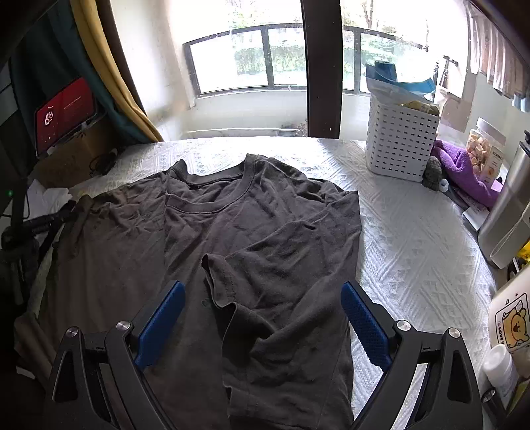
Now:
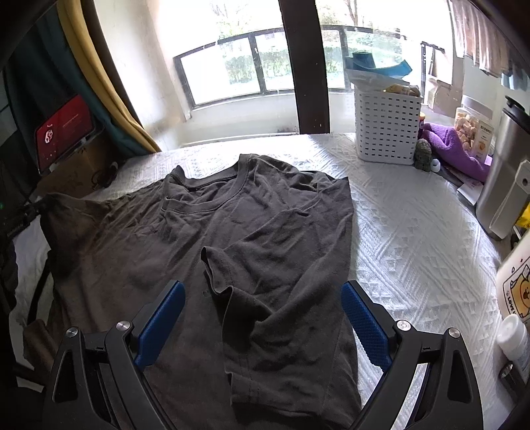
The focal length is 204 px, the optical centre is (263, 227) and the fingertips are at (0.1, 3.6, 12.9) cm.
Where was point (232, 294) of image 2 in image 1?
[235, 312]
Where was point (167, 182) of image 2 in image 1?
[169, 176]
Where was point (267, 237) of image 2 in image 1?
[272, 249]
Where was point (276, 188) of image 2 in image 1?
[283, 195]
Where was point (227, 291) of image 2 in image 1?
[230, 307]
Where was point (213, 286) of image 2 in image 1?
[214, 298]
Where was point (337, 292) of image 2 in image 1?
[340, 314]
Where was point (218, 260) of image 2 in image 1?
[220, 269]
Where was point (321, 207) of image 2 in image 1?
[329, 221]
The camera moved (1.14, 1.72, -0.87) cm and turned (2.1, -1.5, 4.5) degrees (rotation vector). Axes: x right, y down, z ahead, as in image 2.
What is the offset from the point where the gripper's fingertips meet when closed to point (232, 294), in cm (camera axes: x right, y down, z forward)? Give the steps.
In image 1: (235, 312)
Lens distortion: too large to triangulate
Depth: about 14.5 cm
Right of the camera: about -2.3 cm
Down from the camera: about 5.0 cm
From the fingertips = (right, down, depth) - fingertips = (-2.3, 5.0, 14.5) - (0.1, 3.6, 12.9) = (-2.4, 1.4, 1.6) cm
Between the fingers? maybe
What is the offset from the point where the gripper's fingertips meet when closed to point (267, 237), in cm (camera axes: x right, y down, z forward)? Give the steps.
In image 1: (272, 249)
Lens distortion: small
Without the rotation = (272, 249) rotated by (-2.1, 1.5, -4.5) degrees = (279, 256)
Parallax in y = 256 - 237 = 19 px
Pixels from centre = 256 - 227 = 29 px
Depth = (focal length * move down - pixels from centre * move ahead) / parallax = (204 * 1.72 - 29 * (-0.87)) / 19 = (350.88 - (-25.23)) / 19 = 376.11 / 19 = 19.8 cm
Right of the camera = (x - centre x) * depth / focal length = (267 - 263) * 19.8 / 204 = 0.4 cm
Down from the camera = (y - centre y) * depth / focal length = (237 - 227) * 19.8 / 204 = 1.0 cm
From the fingertips = (right, down, depth) - fingertips = (0.4, 1.0, 19.8) - (0.1, 3.6, 12.9) = (0.3, -2.6, 6.9) cm
Between the fingers? no
